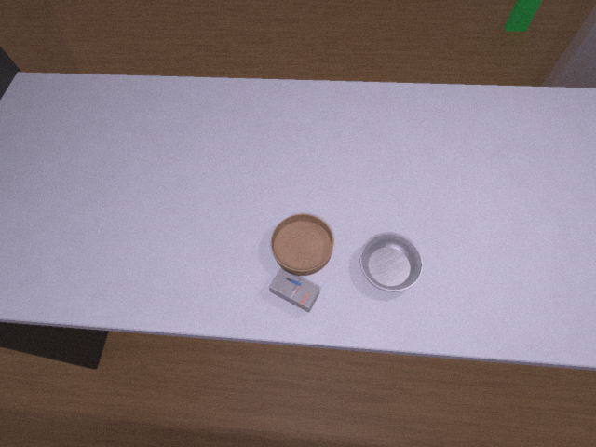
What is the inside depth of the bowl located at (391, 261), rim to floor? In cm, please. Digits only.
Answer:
2.4
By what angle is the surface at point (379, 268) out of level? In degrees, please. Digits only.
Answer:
0
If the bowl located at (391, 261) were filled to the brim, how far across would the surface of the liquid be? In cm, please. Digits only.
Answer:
10.4
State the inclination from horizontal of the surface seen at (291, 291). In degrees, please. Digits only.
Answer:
1
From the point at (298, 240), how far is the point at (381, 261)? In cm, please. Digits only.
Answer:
15.8
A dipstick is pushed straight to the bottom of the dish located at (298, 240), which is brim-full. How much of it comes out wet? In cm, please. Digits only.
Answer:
2.2
